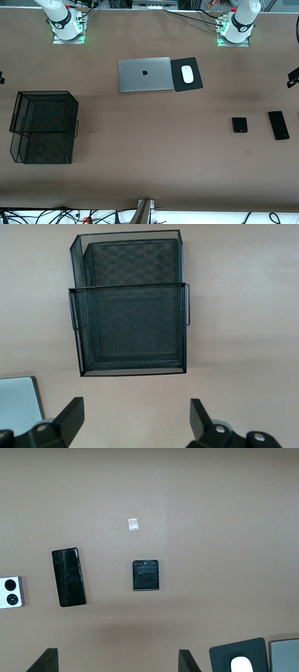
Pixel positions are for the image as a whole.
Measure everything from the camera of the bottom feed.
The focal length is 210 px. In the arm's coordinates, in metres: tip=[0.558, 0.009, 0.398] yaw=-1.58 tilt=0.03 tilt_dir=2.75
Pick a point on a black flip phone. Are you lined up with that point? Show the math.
Black flip phone: pixel (145, 574)
Spot straight below the gripper: (129, 582)
Error right in the picture ≈ 0.044 m
Error up in the picture ≈ 0.022 m
Picture right, in the arm's axes = (cos(yaw), sin(yaw)) = (cos(-1.58), sin(-1.58)) = (-0.009, -1.000)
Picture up, in the arm's axes = (-sin(yaw), cos(yaw)) = (1.000, -0.009)
Move = error right · picture right + error up · picture up = 0.044 · (-0.009, -1.000) + 0.022 · (1.000, -0.009) = (0.022, -0.044) m
New position = tip + move = (0.558, 0.009) + (0.022, -0.044) = (0.580, -0.035) m
Distance to move = √(0.022² + (-0.044)²) = 0.049 m
Lined up (within 0.02 m)? 0.049 ≥ 0.02, so no
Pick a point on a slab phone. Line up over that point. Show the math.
Slab phone: pixel (68, 577)
Spot straight below the gripper: (129, 582)
Error right in the picture ≈ -0.166 m
Error up in the picture ≈ 0.018 m
Picture right, in the arm's axes = (cos(yaw), sin(yaw)) = (cos(-1.58), sin(-1.58)) = (-0.009, -1.000)
Picture up, in the arm's axes = (-sin(yaw), cos(yaw)) = (1.000, -0.009)
Move = error right · picture right + error up · picture up = -0.166 · (-0.009, -1.000) + 0.018 · (1.000, -0.009) = (0.019, 0.166) m
New position = tip + move = (0.558, 0.009) + (0.019, 0.166) = (0.577, 0.175) m
Distance to move = √(0.019² + 0.166²) = 0.167 m
Lined up before the move (within 0.02 m)? 0.167 ≥ 0.02, so no
